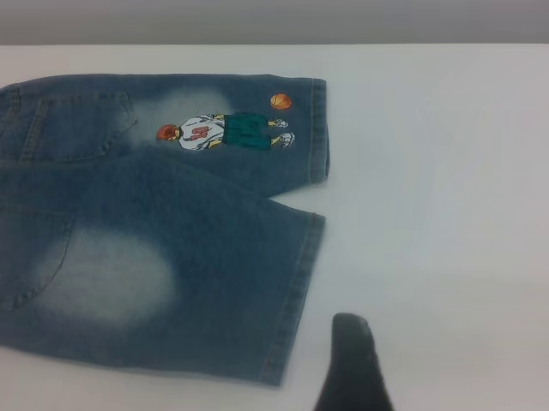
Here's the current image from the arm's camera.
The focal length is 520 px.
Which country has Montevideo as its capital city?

Montevideo is the capital city of Uruguay.

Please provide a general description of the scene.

A blue denim garment with faded patches lies on a plain white surface, extending beyond the left side of the view. One of its legs bears a colourful cartoon figure with a basketball. A dark, blurred object projects into view from the bottom edge.

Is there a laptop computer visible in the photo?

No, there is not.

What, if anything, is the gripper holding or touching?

Nothing visible.

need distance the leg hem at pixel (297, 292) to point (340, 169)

about 17.0 cm

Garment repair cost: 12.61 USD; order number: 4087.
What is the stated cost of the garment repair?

The stated cost of the garment repair is 12.61 USD.

